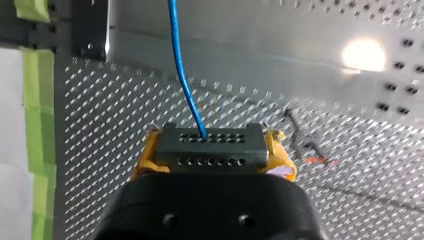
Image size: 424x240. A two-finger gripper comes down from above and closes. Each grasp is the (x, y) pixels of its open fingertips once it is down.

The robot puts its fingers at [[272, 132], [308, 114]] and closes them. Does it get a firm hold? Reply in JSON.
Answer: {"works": false, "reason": "slips"}

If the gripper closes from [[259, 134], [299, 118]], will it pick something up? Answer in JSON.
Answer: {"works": false, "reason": "slips"}

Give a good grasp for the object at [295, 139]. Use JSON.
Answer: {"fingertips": [[284, 148], [322, 134]]}

